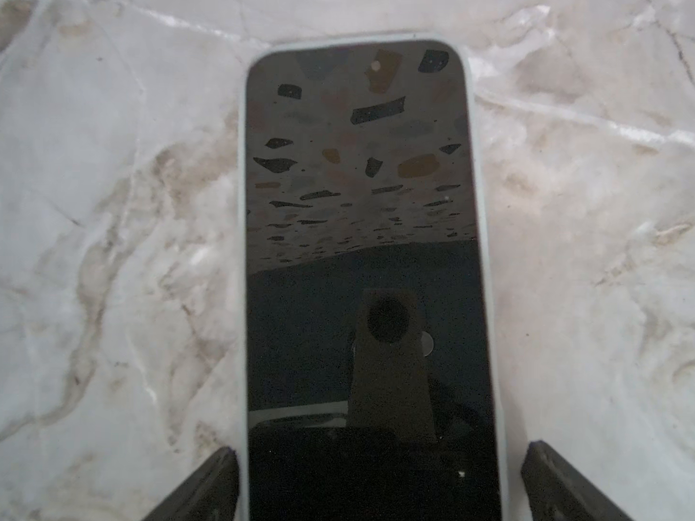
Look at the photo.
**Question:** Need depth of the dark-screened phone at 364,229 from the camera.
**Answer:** approximately 4.1 in

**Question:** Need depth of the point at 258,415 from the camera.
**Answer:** approximately 3.8 in

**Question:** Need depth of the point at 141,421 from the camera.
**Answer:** approximately 4.2 in

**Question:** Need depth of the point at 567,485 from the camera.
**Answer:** approximately 2.6 in

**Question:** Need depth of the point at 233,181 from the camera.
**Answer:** approximately 4.7 in

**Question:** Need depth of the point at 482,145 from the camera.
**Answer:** approximately 4.3 in

